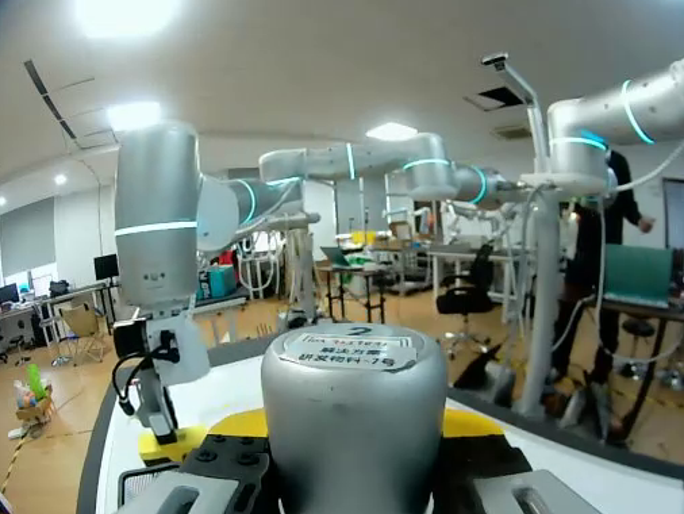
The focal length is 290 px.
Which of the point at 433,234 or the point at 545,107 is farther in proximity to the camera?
the point at 433,234

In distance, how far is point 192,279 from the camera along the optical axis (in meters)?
0.28

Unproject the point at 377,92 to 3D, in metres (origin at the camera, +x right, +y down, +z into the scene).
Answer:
(0.372, -1.896, 2.879)

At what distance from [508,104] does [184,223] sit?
3875 mm

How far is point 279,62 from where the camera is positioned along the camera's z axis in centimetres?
213.3

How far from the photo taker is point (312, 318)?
8.060 feet

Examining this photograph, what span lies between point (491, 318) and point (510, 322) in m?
0.25

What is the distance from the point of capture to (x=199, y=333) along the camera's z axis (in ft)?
0.97

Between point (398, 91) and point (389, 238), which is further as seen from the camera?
point (389, 238)

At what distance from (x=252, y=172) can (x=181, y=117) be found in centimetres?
242.8

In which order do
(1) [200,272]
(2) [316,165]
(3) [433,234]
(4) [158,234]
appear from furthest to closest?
(3) [433,234] → (1) [200,272] → (2) [316,165] → (4) [158,234]

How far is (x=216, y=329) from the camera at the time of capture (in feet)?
8.34

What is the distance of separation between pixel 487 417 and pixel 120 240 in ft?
1.77

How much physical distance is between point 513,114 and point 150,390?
4294mm

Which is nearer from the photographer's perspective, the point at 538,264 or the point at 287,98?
the point at 538,264

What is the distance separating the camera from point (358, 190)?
5.29 m

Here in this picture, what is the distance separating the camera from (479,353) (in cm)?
210.5

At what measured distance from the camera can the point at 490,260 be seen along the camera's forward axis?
2.27 metres

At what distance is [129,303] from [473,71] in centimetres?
314.4

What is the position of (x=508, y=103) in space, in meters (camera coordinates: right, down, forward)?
(2.010, -1.993, 2.757)

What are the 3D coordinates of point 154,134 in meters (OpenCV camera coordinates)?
(-0.191, -0.129, 0.227)

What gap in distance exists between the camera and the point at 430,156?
0.68 metres

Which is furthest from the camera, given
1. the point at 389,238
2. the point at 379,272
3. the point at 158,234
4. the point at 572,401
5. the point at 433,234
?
the point at 433,234
